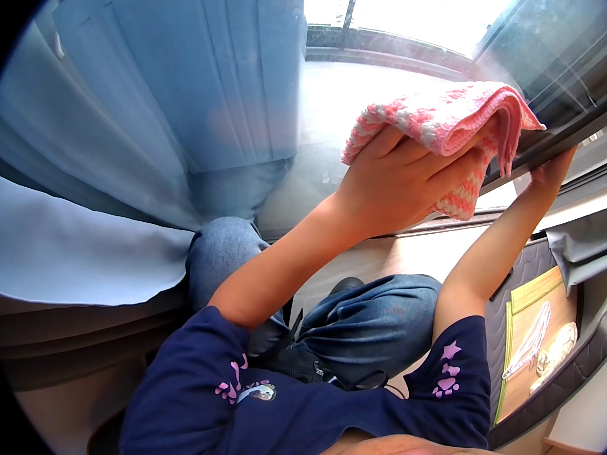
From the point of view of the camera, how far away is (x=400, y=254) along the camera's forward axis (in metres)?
0.733

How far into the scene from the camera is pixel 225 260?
287 millimetres

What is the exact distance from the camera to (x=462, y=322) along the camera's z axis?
0.223m

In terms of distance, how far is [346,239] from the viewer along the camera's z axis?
0.656 ft

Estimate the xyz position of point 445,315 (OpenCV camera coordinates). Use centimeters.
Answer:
(18.3, 11.8, 24.8)

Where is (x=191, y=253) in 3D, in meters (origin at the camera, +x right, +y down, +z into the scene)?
(-0.165, 0.037, 0.313)

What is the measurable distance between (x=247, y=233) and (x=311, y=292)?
17.74 inches

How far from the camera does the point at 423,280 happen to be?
1.088ft

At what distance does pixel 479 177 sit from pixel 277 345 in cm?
42.9

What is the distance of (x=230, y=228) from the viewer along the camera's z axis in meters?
0.307

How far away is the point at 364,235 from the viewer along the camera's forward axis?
7.78 inches

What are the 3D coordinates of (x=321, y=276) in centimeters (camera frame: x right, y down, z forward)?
(5.5, 15.4, 72.2)

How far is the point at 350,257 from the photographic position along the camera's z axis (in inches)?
28.63

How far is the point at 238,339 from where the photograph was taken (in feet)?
0.714
